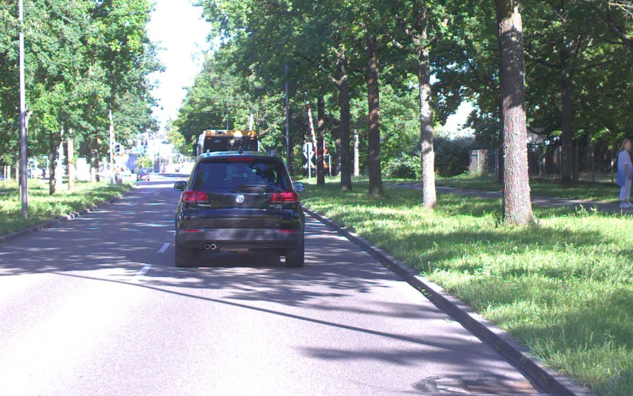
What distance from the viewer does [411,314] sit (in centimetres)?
1518

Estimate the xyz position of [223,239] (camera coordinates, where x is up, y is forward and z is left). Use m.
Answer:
(-0.56, 20.19, 1.25)

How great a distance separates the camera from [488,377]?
1072cm

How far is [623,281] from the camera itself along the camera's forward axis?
16074mm

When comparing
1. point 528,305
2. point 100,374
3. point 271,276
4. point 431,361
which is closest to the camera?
point 100,374

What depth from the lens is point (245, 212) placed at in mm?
20260

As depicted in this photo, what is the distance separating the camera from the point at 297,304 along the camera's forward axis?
16.1 metres

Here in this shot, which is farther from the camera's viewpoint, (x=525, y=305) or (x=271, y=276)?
(x=271, y=276)

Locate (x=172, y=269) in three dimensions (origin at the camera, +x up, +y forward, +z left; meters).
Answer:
(-0.99, 20.92, 2.00)

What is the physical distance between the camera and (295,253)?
21.0 metres

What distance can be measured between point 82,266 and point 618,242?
8160 millimetres

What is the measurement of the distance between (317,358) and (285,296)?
17.4 ft

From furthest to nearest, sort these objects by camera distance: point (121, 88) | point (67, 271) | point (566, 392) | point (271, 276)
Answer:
point (121, 88) → point (67, 271) → point (271, 276) → point (566, 392)

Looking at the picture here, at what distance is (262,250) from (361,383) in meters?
9.93

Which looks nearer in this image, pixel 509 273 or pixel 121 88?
pixel 509 273

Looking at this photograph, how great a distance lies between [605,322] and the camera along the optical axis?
12.0 metres

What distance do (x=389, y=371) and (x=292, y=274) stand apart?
9147 millimetres

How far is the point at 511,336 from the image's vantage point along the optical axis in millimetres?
12515

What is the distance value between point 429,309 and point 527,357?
4.39 m

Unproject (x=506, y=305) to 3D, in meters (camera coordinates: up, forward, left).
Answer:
(-0.99, 14.15, -1.78)

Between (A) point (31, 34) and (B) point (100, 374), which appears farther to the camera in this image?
(A) point (31, 34)

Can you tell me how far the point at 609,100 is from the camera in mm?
62396

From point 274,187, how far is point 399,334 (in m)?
7.06
